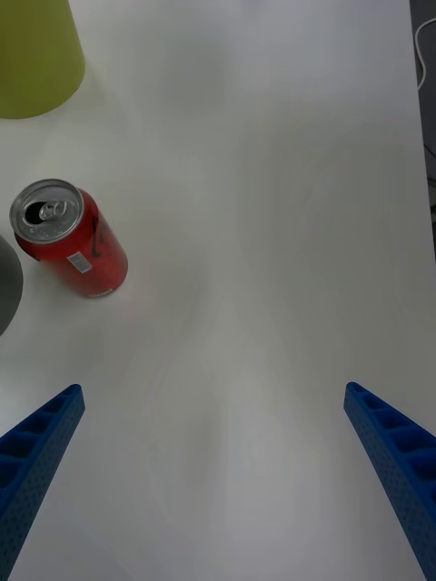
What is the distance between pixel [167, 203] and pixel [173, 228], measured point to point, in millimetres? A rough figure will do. ~32 mm
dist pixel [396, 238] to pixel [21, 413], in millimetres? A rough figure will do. They're about 417 mm apart.
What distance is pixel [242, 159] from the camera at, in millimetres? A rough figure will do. Estimated at 421 mm.
